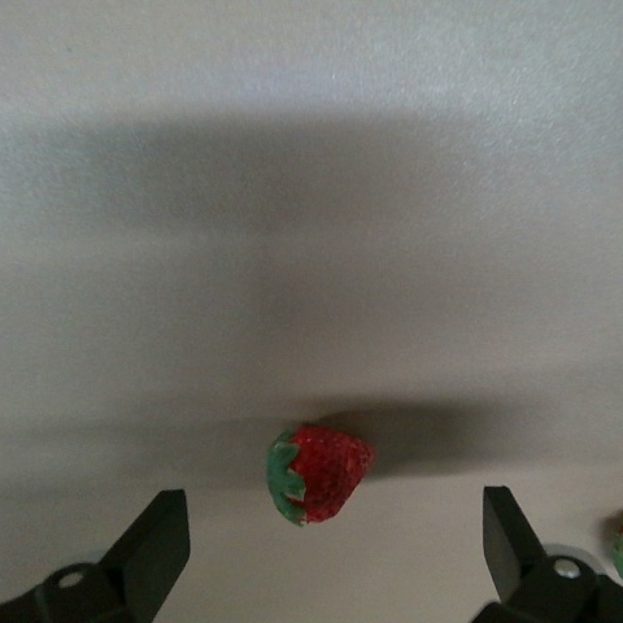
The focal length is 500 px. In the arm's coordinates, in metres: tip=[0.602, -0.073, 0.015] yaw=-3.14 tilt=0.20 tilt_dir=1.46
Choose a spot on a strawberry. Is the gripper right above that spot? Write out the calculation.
Strawberry: pixel (318, 464)
Going straight down, the gripper lands at: (336, 492)
Offset right in the picture: about -0.006 m
Offset up in the picture: about 0.009 m
Picture right, in the arm's axes = (cos(yaw), sin(yaw)) = (cos(-3.14), sin(-3.14)) = (-1.000, -0.002)
Picture up, in the arm's axes = (-sin(yaw), cos(yaw)) = (0.002, -1.000)
Move = offset right * picture right + offset up * picture up = -0.006 * (-1.000, -0.002) + 0.009 * (0.002, -1.000) = (0.006, -0.009) m
New position = tip + move = (0.602, -0.073) + (0.006, -0.009) = (0.608, -0.082) m
Distance to move = sqrt(0.006^2 + (-0.009)^2) = 0.011 m
Lined up (within 0.02 m)? 0.011 < 0.02, so yes
